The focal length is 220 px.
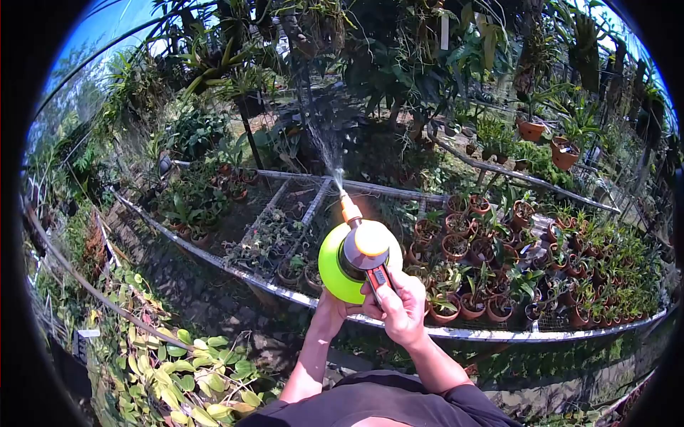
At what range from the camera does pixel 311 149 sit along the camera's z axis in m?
2.025

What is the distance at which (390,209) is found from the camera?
1.551m

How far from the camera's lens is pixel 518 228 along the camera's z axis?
0.990 m

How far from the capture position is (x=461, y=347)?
4.153ft

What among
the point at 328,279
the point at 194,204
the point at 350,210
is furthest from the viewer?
the point at 194,204

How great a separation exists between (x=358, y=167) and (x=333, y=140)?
1.336 ft

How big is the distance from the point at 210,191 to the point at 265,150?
129.8 cm

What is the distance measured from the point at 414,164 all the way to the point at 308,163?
45.00 inches

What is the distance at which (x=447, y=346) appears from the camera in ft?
4.132

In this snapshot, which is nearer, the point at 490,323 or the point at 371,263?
the point at 371,263

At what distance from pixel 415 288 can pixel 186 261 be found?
229.7 centimetres

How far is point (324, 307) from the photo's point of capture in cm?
39.2

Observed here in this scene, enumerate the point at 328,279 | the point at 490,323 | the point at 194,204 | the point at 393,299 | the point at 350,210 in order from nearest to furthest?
the point at 393,299
the point at 350,210
the point at 328,279
the point at 490,323
the point at 194,204

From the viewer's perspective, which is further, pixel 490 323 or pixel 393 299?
pixel 490 323

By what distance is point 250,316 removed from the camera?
4.577ft

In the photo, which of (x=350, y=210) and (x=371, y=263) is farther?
(x=350, y=210)

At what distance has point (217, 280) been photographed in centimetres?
158.3

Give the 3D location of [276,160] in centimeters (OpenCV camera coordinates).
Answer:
(-91.2, -67.6, 238.1)

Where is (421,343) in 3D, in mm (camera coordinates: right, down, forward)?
(91, 171, 255)

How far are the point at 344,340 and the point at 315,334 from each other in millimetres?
1079

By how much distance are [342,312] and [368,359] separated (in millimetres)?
1101

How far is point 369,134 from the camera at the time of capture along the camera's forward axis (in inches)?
90.74

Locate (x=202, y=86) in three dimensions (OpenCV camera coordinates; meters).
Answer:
(-0.522, -0.452, 0.511)
